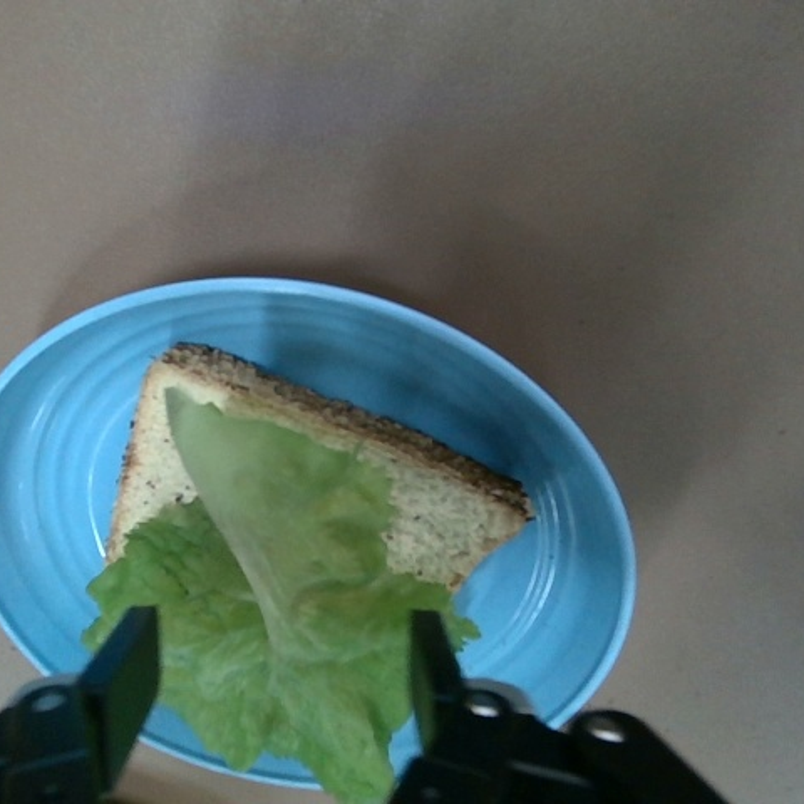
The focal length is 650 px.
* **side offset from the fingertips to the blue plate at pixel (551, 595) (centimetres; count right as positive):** 8
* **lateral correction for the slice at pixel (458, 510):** right
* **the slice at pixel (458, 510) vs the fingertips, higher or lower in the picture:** higher
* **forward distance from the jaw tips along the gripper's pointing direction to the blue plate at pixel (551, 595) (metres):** 0.03
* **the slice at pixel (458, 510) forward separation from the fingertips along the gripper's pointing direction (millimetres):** 13
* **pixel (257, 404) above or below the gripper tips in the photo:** above
